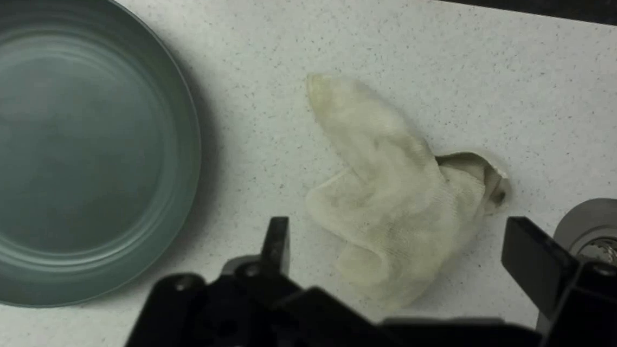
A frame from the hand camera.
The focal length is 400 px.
The range from the camera to the drain strainer seen at <608, 251> is 35.5 centimetres.
The off-white cloth seen at <402, 200> lies at roughly 32.6 centimetres from the camera.
The steel sink seen at <573, 224> appears at a camera distance of 35.6 centimetres.
The off-white cloth seen at <402, 200> and the steel sink seen at <573, 224> are 16.8 centimetres apart.
The distance between the lens and point <236, 56> is 33.7 centimetres.
Looking through the camera, point <501, 78> is about 34.2 centimetres away.
